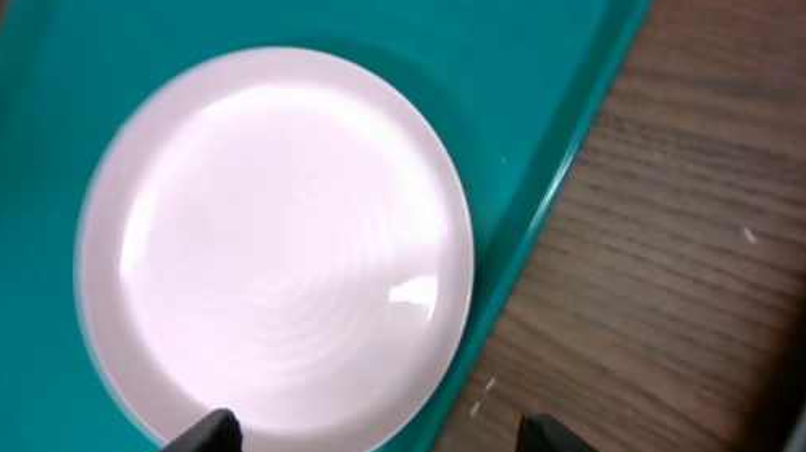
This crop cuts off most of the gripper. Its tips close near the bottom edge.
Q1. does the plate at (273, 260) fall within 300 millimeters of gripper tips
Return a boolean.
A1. True

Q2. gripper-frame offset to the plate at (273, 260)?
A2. 50 millimeters to the left / 36 millimeters down / 149 millimeters forward

